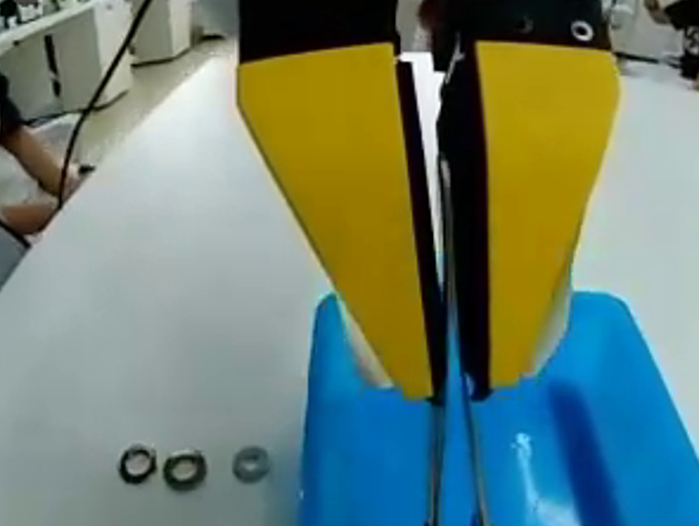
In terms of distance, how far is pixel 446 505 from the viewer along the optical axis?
16.6cm

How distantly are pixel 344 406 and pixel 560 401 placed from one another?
0.309 feet

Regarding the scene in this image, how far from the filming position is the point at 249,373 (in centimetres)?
22.8

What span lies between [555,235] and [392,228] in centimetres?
2.2

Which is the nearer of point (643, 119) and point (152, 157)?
point (152, 157)

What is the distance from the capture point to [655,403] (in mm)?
141

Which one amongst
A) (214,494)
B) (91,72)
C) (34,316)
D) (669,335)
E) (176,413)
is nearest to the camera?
(214,494)

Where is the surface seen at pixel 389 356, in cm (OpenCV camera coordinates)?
(0.5, 1.2, 6.4)

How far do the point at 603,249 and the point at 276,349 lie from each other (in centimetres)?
21.3

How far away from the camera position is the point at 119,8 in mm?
2972

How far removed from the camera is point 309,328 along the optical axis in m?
0.250

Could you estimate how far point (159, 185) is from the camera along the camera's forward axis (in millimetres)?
387

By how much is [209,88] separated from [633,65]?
201.2 centimetres

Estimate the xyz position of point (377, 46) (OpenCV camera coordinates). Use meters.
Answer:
(0.003, -0.028, 0.061)

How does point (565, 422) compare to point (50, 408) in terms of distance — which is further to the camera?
point (50, 408)

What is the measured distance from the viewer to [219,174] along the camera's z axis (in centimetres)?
39.6

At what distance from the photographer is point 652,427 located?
0.140 m

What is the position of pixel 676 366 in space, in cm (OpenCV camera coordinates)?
(16.7, 5.2, 21.4)

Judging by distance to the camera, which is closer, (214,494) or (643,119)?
(214,494)

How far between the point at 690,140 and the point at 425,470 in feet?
1.677

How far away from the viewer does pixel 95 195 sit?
1.264 ft

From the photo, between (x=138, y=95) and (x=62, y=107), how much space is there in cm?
64.0

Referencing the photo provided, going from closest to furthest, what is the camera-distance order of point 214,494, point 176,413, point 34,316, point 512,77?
1. point 512,77
2. point 214,494
3. point 176,413
4. point 34,316
